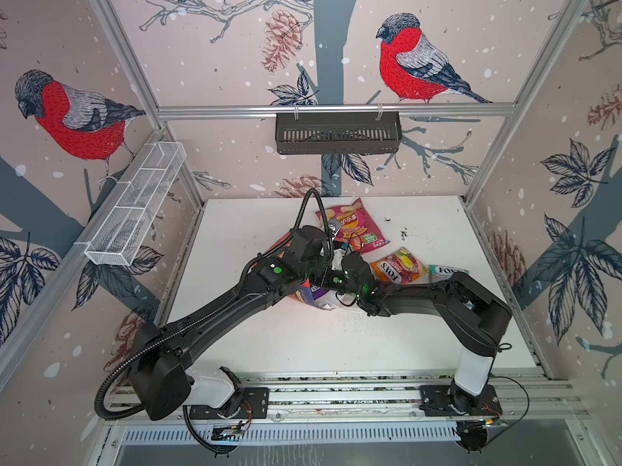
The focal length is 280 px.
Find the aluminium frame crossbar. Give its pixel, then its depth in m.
(162, 113), 0.942 m
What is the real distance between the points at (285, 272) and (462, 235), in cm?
84.7
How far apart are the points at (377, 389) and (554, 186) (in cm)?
75.2
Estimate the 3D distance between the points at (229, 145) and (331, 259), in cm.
65.8
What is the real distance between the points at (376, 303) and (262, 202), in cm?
75.1
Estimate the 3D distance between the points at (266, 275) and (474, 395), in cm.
53.0
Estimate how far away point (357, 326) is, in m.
0.886
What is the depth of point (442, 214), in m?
1.191
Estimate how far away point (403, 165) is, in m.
1.154
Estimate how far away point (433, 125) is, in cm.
101.3
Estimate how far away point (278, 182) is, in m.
1.218
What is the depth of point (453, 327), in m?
0.502
